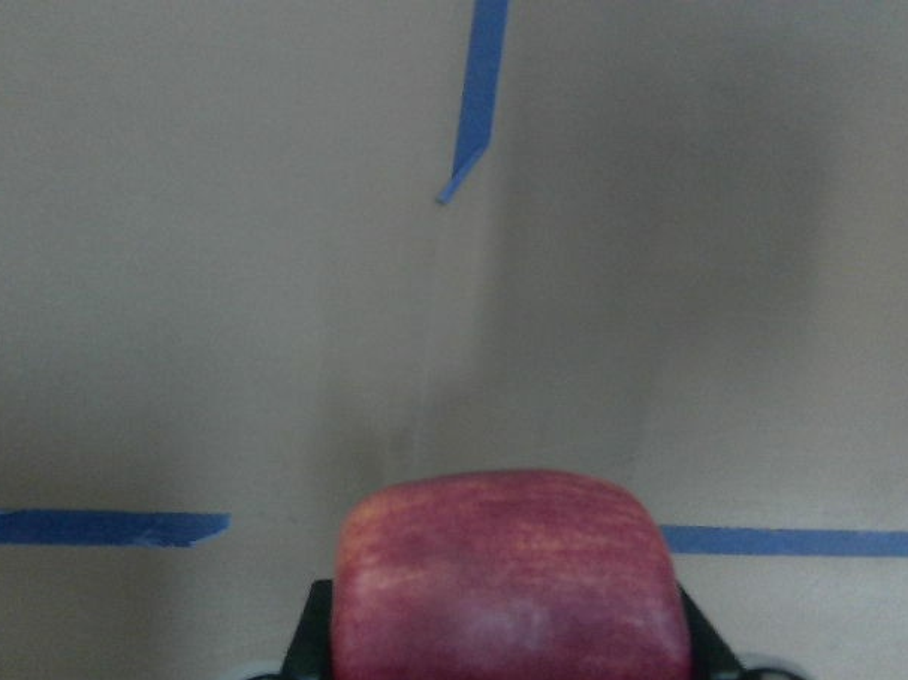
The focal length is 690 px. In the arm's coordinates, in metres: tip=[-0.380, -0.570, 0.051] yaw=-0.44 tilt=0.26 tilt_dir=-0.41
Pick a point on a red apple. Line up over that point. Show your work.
Red apple: at (513, 594)
Going straight down, the gripper lands at: (493, 609)
Error right in the picture ≈ 0.001 m
Error up in the picture ≈ 0.008 m
Picture right, in the arm's axes = (cos(yaw), sin(yaw)) = (cos(-0.44), sin(-0.44)) = (0.905, -0.426)
Picture up, in the arm's axes = (-sin(yaw), cos(yaw)) = (0.426, 0.905)
Move = error right × picture right + error up × picture up = 0.001 × (0.905, -0.426) + 0.008 × (0.426, 0.905) = (0.004, 0.007) m
Goal = tip + move = (-0.380, -0.570) + (0.004, 0.007) = (-0.376, -0.563) m
Distance to move = √(0.004² + 0.007²) = 0.008 m
Lined up already (within 0.02 m)? 0.008 < 0.02, so yes
